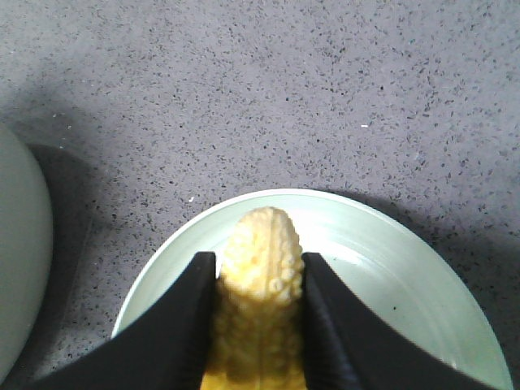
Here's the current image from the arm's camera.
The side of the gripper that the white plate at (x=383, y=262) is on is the right.
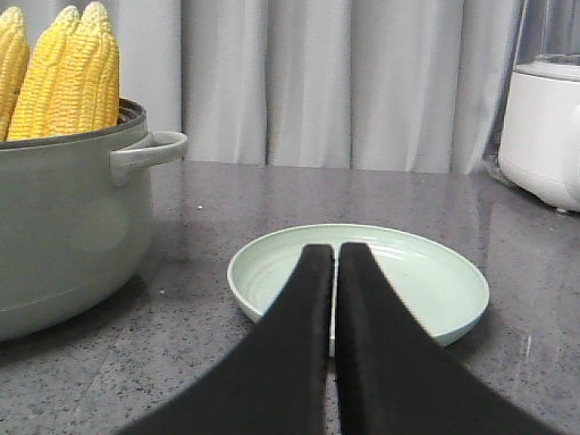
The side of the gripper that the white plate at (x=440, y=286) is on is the right.
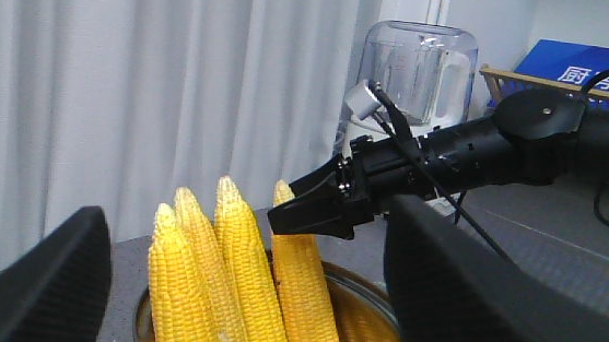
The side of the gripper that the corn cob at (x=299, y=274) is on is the right.
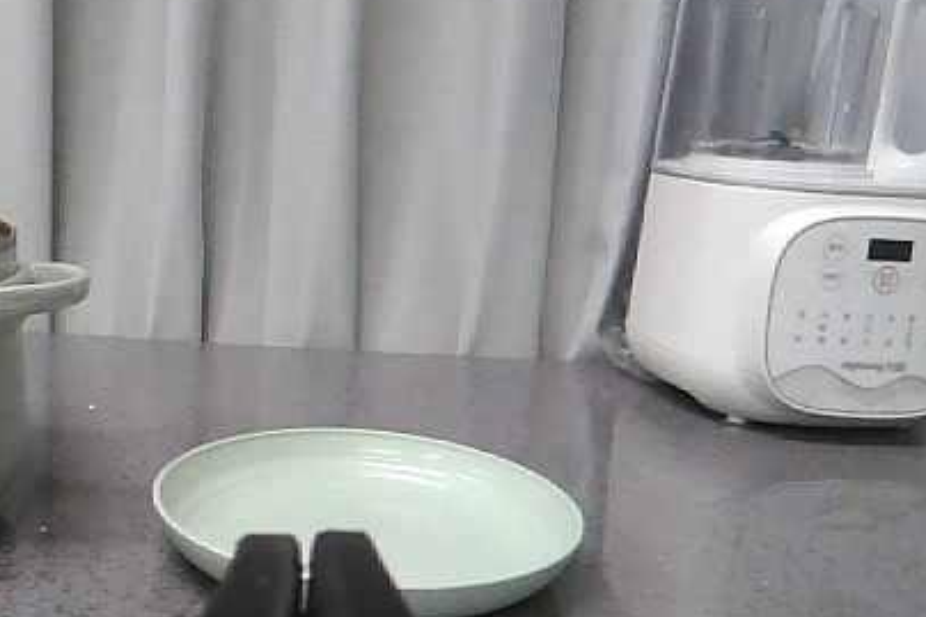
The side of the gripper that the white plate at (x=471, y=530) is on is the right.
